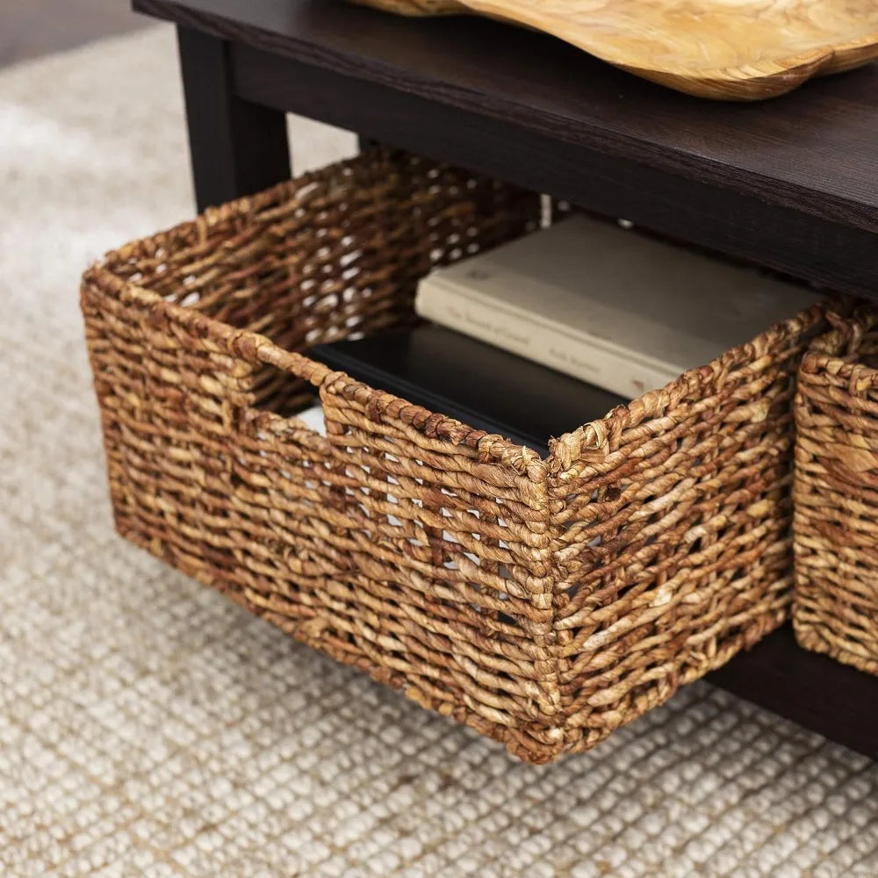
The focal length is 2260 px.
Which is largest, the woven wicker basket at pixel (435, 487) or the white hardcover book at pixel (605, 303)? -> The woven wicker basket
In this image, which is closer: the woven wicker basket at pixel (435, 487) or the white hardcover book at pixel (605, 303)? -> The woven wicker basket
Checking: how far is the black book at pixel (471, 382) from my camera right now? No need to be exact. Say it as you would aloud. -> One hundred thirty-nine centimetres
